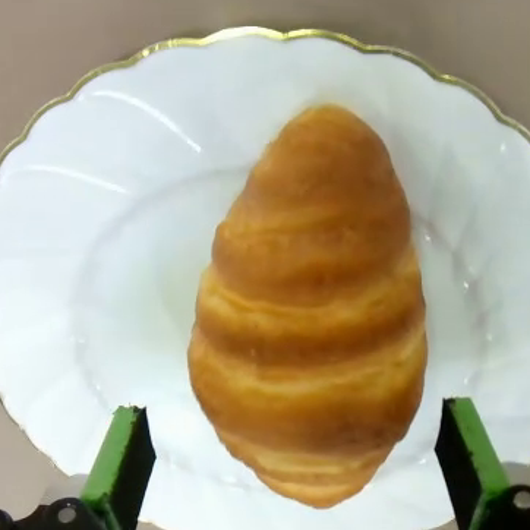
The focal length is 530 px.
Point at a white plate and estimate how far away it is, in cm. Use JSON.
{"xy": [65, 290], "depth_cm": 16.7}
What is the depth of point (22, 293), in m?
0.167
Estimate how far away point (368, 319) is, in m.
0.123
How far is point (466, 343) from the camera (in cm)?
16.7
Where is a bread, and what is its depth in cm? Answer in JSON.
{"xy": [309, 305], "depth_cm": 12.2}
